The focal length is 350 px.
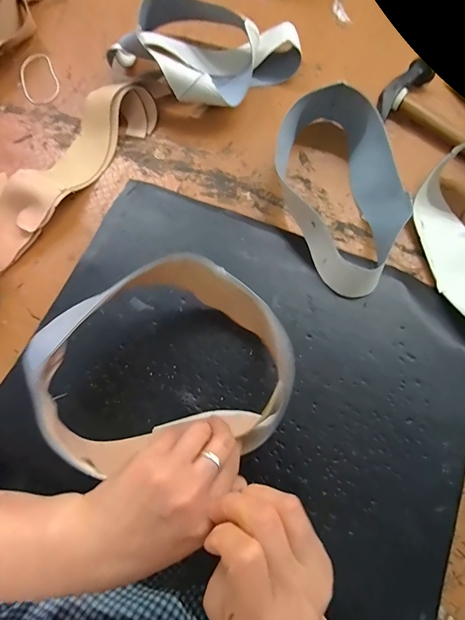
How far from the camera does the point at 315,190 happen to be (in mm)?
430

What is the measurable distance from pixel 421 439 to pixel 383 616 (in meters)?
0.139

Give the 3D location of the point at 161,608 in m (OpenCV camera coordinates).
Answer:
(-0.062, 0.262, 0.312)

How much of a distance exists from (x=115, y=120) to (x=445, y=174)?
1.351 feet

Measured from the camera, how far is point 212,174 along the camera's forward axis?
0.437m

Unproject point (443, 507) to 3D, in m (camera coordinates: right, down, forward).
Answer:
(0.179, 0.167, 0.301)

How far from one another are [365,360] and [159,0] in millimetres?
515

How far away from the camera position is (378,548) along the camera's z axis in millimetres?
292

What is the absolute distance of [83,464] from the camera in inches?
10.38

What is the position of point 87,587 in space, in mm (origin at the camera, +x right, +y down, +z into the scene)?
(-91, 174, 222)

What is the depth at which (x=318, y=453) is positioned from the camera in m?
0.313

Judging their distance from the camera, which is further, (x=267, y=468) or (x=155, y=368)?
(x=155, y=368)

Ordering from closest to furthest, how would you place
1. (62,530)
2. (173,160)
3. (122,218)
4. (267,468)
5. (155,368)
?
1. (62,530)
2. (267,468)
3. (155,368)
4. (122,218)
5. (173,160)

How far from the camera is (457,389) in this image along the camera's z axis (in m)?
0.331

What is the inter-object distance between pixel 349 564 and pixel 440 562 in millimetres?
73

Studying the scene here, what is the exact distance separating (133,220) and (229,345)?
0.179m

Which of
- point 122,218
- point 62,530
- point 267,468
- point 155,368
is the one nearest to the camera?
point 62,530

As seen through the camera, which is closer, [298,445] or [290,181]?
[298,445]

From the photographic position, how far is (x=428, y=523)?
0.972 feet

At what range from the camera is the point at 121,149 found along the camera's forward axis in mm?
447

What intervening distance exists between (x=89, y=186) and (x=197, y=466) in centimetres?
34.6

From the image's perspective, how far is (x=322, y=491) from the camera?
0.303m

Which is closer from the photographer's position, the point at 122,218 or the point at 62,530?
the point at 62,530
